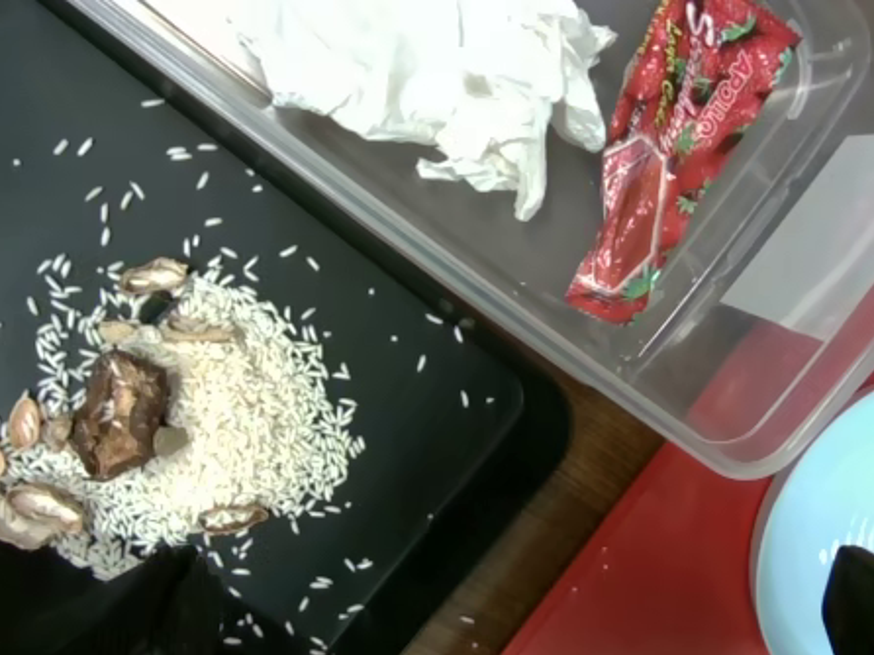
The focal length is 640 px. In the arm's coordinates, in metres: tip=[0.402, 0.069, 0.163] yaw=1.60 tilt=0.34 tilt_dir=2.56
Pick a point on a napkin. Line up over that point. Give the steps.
Napkin: at (453, 79)
Spot straight below the gripper: (431, 359)
Offset right in the picture ≈ 0.005 m
Offset up in the picture ≈ 0.100 m
Picture right, in the arm's axes = (cos(yaw), sin(yaw)) = (cos(1.60), sin(1.60)) = (-0.029, 1.000)
Picture up, in the arm's axes = (-sin(yaw), cos(yaw)) = (-1.000, -0.029)
Move = offset right * picture right + offset up * picture up = 0.005 * (-0.029, 1.000) + 0.100 * (-1.000, -0.029) = (-0.100, 0.002) m
New position = tip + move = (0.402, 0.069) + (-0.100, 0.002) = (0.302, 0.071) m
Length of the move = sqrt((-0.100)^2 + 0.002^2) = 0.100 m
Lined up before moving (within 0.02 m)? 0.100 >= 0.02, so no
